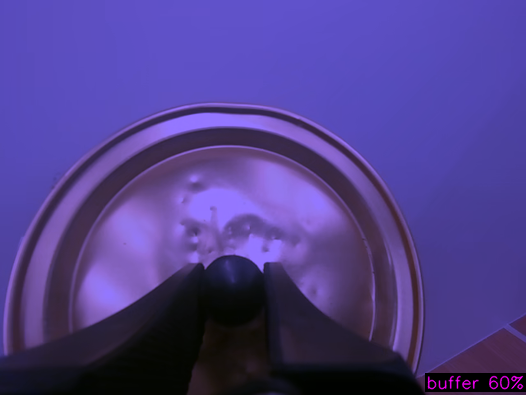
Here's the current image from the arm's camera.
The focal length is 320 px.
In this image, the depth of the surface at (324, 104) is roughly 32.8 cm.
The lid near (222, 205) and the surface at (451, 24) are 35.4 cm apart.
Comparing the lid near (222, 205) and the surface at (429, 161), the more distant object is the surface at (429, 161).
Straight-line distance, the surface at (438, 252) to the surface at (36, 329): 47.3 cm.
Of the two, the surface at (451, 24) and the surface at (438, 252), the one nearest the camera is the surface at (451, 24).
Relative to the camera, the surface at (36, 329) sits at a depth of 12.4 cm.
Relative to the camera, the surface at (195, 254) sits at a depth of 14.0 cm.
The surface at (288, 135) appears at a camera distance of 14.8 cm.
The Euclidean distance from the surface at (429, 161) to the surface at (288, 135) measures 31.4 cm.
